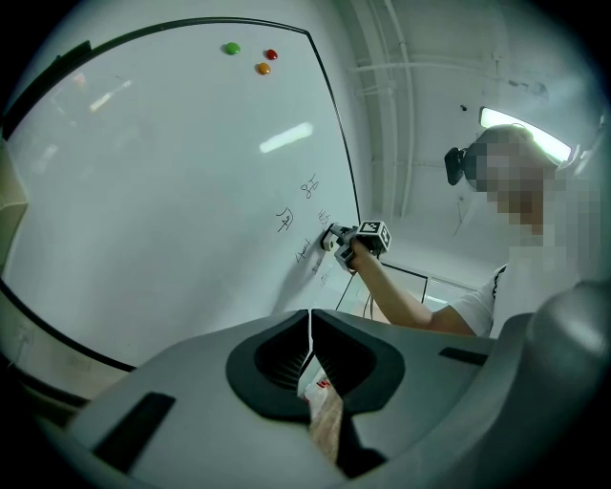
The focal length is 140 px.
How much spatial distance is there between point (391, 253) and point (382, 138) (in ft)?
5.940

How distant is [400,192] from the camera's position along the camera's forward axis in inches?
85.91

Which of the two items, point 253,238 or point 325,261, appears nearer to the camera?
point 253,238

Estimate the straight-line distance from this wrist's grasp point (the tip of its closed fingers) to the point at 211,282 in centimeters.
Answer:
22.2

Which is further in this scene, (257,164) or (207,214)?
(257,164)

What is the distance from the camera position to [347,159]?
1.783 feet

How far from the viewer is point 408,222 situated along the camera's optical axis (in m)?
2.383

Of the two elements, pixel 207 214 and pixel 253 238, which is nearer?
pixel 207 214

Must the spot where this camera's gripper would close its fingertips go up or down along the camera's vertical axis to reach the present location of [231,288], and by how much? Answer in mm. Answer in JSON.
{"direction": "down", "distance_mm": 43}

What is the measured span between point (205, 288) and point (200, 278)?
0.078 ft

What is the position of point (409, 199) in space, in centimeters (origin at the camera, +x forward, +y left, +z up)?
(222.3, -181.9, 77.0)

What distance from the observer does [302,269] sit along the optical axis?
452mm

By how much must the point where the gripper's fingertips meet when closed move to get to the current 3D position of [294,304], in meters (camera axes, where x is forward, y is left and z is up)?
(0.349, 0.052, -0.156)

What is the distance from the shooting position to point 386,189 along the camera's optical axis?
2168 millimetres

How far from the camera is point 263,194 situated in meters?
0.285

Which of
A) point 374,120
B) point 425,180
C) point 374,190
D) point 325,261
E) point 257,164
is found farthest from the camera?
point 374,190

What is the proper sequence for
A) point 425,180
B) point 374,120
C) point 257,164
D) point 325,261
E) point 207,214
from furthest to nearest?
point 425,180 → point 374,120 → point 325,261 → point 257,164 → point 207,214

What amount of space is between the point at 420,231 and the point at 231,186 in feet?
9.610

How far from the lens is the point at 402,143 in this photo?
1585 mm

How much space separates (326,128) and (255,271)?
480mm

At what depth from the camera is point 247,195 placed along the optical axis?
25.8cm

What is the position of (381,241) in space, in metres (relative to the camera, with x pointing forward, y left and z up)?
(0.358, -0.195, 0.002)

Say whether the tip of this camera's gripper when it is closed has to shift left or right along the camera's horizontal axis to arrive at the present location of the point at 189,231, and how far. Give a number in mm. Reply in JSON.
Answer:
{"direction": "left", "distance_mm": 193}

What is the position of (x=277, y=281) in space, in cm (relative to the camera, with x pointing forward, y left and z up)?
(37.1, 8.1, -10.5)

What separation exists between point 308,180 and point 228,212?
241mm

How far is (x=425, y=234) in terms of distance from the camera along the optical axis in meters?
2.146
